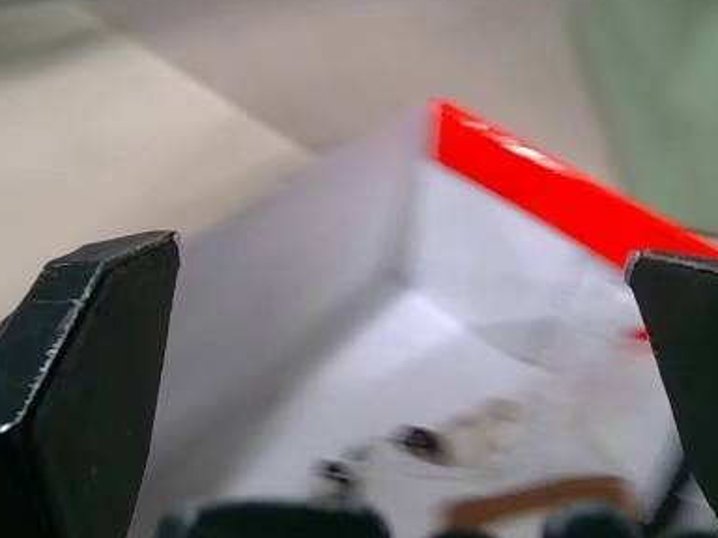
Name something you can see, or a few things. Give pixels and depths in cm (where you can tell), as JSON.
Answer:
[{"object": "open shoebox", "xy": [516, 180], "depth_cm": 24.4}, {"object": "beige table", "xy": [51, 133]}]

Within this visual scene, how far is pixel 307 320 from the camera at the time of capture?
0.261 meters

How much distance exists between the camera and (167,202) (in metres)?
0.305

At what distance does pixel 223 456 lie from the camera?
222mm

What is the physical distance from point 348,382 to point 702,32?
20.5 cm

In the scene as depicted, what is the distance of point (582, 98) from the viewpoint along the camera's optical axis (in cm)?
43.8

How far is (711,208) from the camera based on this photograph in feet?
1.152

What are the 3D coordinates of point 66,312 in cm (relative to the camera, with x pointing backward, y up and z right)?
(-7.0, -0.4, -2.8)

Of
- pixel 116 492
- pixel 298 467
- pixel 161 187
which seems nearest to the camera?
pixel 116 492

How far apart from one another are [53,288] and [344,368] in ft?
0.619

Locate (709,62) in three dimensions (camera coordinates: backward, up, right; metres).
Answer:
(-0.304, 0.087, 0.148)

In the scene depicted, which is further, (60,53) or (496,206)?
(60,53)

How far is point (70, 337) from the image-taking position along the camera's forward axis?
0.067 metres

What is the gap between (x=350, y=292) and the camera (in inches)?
11.09

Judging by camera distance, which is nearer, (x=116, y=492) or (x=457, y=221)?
(x=116, y=492)

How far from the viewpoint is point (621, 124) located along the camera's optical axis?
0.382 meters

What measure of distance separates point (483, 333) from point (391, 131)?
0.086m

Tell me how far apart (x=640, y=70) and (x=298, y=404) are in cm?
24.4
